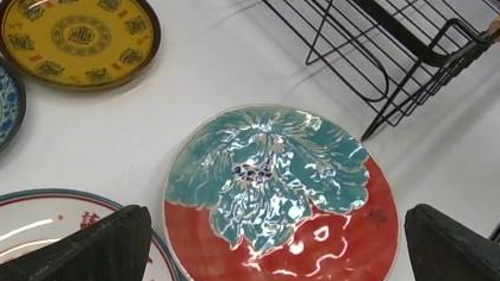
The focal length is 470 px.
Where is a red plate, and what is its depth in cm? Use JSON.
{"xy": [281, 216], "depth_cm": 42.1}
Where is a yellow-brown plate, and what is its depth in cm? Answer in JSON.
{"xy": [76, 31], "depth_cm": 46.2}
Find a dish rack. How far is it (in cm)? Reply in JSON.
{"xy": [362, 1], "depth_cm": 39.3}
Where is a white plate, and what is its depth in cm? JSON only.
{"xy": [2, 228], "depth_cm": 34.5}
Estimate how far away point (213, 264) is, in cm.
37.5
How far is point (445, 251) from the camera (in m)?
0.114
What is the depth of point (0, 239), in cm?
34.3
